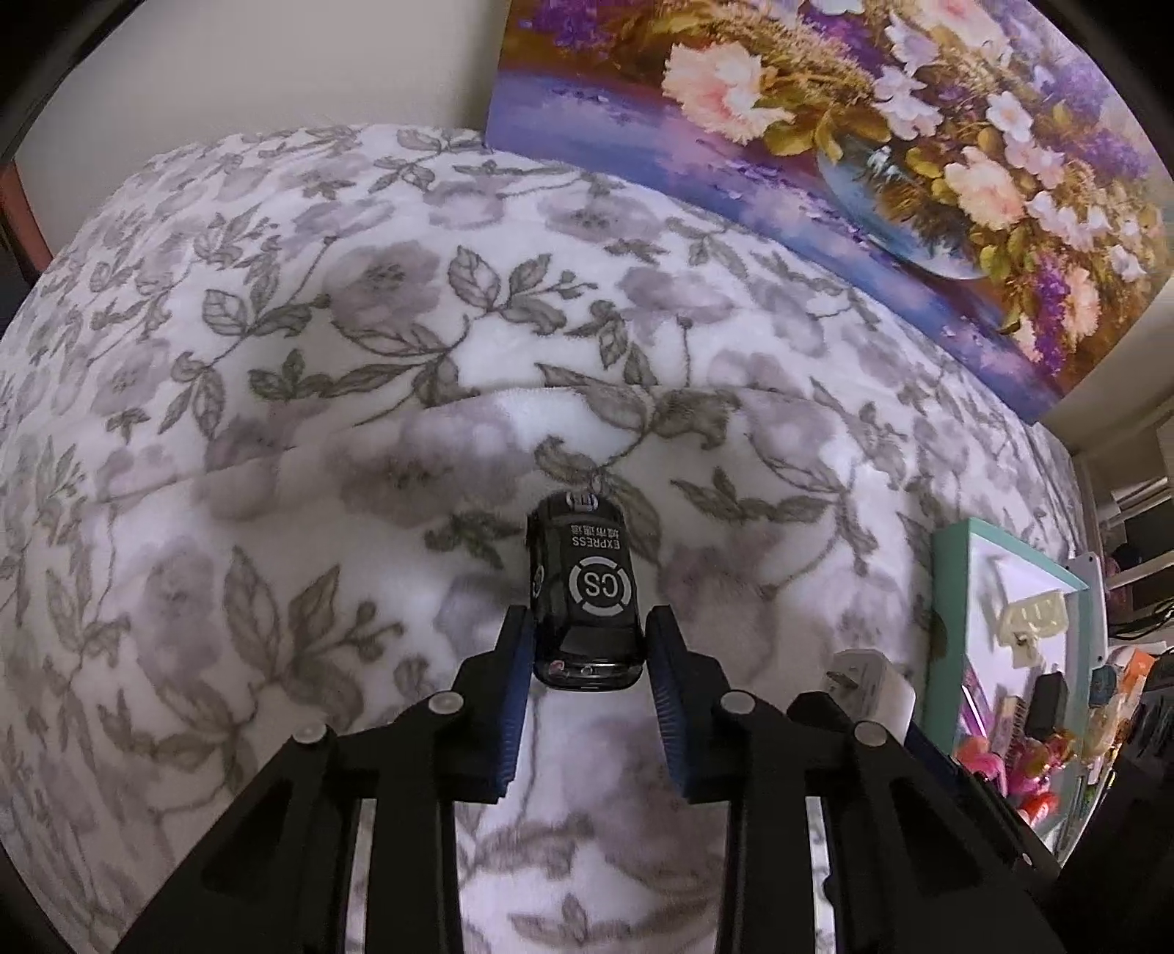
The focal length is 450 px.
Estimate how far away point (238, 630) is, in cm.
13.2
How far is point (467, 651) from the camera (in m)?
0.151
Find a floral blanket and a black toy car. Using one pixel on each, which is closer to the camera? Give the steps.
Floral blanket: pixel (294, 441), depth ~ 16.1 cm
Black toy car: pixel (585, 588), depth ~ 12.3 cm
Compare the depths: 12.3 < 16.1
Closer: black toy car
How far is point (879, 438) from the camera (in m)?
0.214
